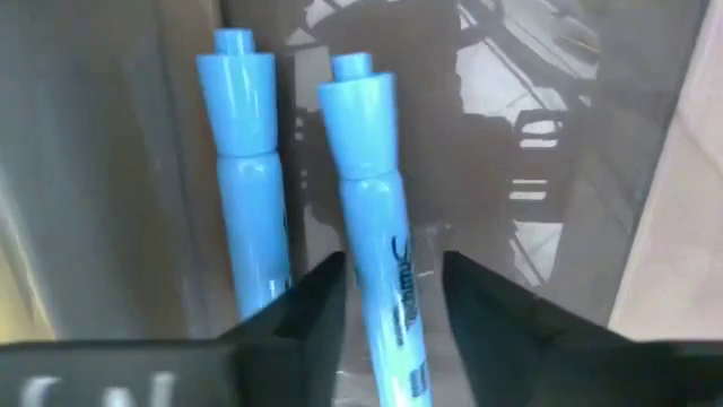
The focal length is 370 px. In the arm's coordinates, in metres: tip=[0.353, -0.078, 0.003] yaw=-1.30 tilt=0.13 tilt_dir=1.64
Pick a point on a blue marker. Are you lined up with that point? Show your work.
Blue marker: at (377, 226)
Where the gripper would land: (398, 270)
Offset right in the image ~ -0.005 m
Offset up in the image ~ 0.021 m
Image right, in the arm's axes = (cos(yaw), sin(yaw)) = (cos(-1.30), sin(-1.30)) = (0.267, -0.964)
Image up, in the arm's axes = (-sin(yaw), cos(yaw)) = (0.964, 0.267)
Move = offset right * image right + offset up * image up = -0.005 * (0.267, -0.964) + 0.021 * (0.964, 0.267) = (0.019, 0.010) m
New position = tip + move = (0.353, -0.078) + (0.019, 0.010) = (0.372, -0.068) m
Length of the move = sqrt(0.019**2 + 0.010**2) = 0.021 m
Lined up (within 0.02 m)? 0.021 >= 0.02, so no
